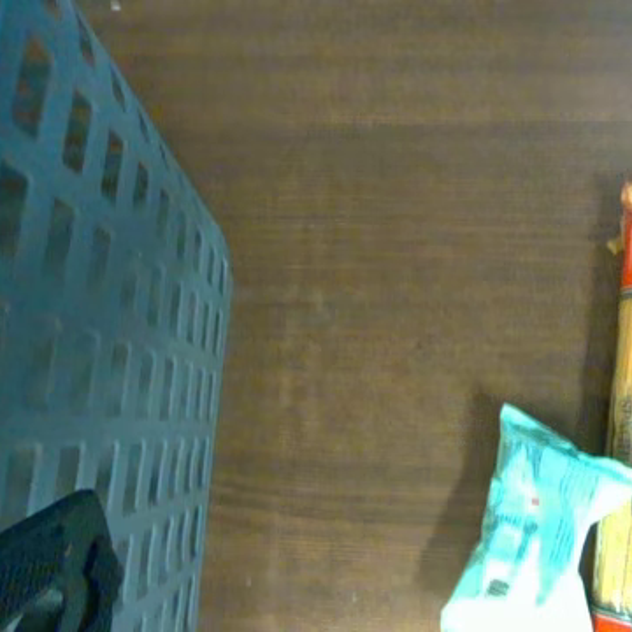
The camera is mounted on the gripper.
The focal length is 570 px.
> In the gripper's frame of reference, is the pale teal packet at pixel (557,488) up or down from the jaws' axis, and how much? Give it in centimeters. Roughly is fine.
down: 15
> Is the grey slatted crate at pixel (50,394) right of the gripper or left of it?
left
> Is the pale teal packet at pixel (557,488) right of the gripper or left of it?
right
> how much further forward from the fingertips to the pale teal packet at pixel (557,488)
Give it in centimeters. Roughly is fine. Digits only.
17
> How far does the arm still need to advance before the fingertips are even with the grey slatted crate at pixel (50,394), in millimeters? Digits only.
73
